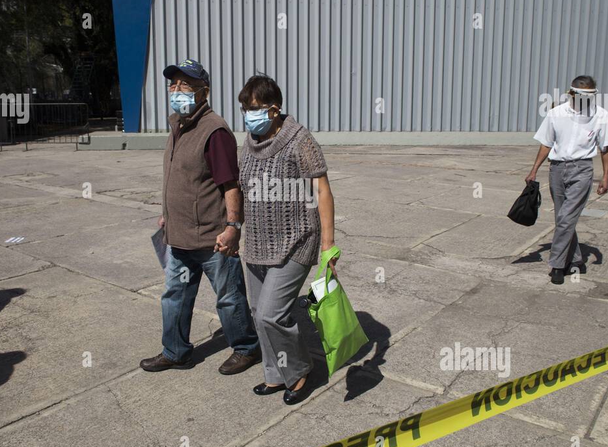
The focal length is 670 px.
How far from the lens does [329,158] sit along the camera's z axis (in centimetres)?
1482

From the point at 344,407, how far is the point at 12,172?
35.9 ft

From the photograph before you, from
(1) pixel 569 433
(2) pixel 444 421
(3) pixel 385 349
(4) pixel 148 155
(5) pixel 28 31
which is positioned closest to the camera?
(2) pixel 444 421

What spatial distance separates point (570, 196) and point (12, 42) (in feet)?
65.6

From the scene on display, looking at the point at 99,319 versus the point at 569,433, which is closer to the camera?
the point at 569,433

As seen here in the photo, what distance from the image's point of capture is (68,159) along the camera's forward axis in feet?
49.3

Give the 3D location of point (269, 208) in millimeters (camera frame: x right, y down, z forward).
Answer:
(-188, -82, 3666)

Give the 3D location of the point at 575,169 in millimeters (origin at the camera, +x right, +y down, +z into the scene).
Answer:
(2425, -483, 6050)

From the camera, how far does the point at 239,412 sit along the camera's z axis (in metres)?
3.71

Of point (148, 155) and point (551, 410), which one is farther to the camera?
point (148, 155)

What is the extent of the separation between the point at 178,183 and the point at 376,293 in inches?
95.8

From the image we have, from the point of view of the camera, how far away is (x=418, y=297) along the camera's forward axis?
566 centimetres

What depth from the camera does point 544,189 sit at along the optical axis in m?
10.9

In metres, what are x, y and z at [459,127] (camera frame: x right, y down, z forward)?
(4.12, -2.54, 17.91)

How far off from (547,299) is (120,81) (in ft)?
45.9

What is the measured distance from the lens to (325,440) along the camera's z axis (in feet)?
11.2

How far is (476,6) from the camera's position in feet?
57.2

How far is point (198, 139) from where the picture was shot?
3874 mm

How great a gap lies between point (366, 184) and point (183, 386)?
24.9ft

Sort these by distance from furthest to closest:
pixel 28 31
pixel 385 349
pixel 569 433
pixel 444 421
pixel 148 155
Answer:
1. pixel 28 31
2. pixel 148 155
3. pixel 385 349
4. pixel 569 433
5. pixel 444 421

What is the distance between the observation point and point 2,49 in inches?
810

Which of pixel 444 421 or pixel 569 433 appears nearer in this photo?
pixel 444 421

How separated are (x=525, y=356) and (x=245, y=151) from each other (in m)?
2.30
